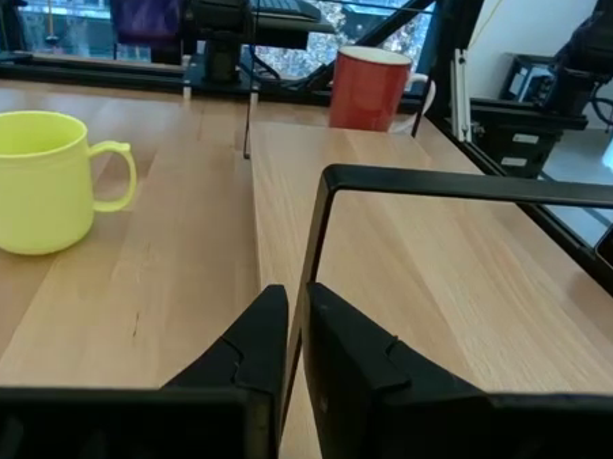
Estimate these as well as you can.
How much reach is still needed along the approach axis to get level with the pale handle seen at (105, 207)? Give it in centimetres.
About 27.7 cm.
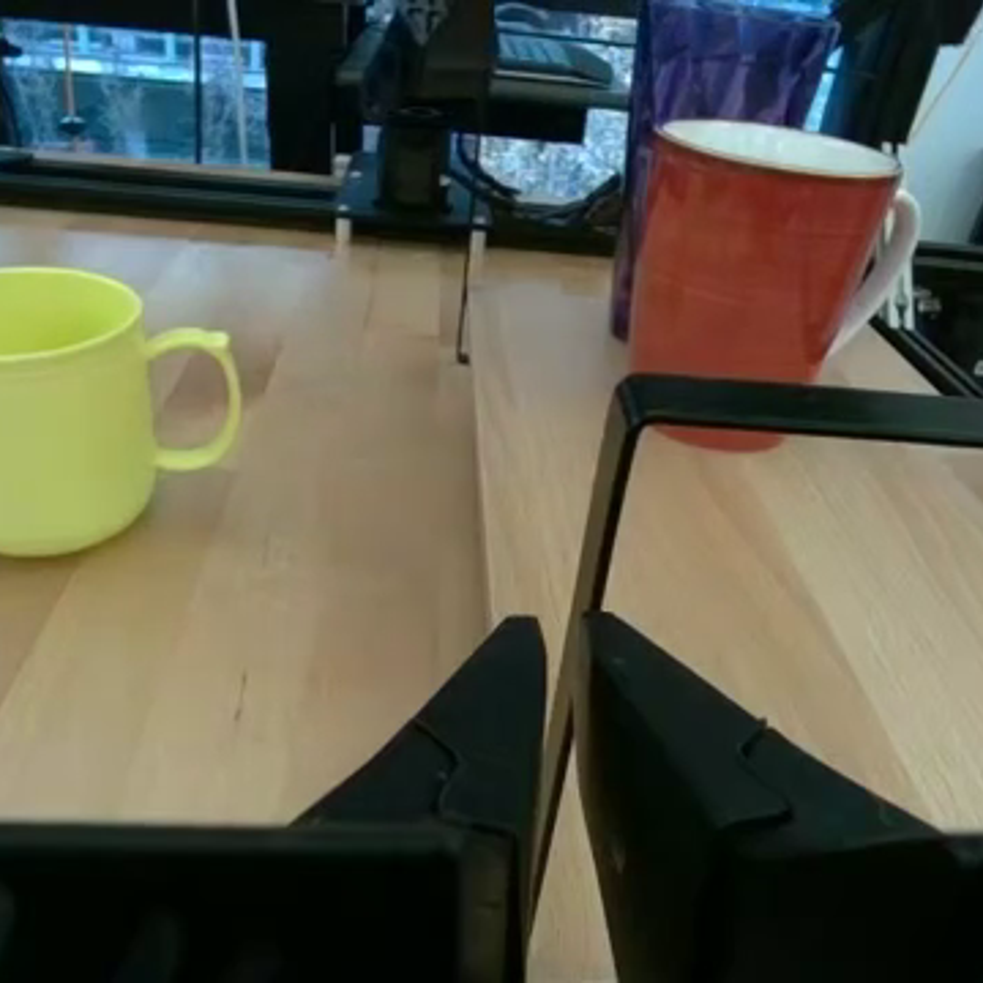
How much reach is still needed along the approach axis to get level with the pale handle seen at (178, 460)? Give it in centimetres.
About 27.7 cm.
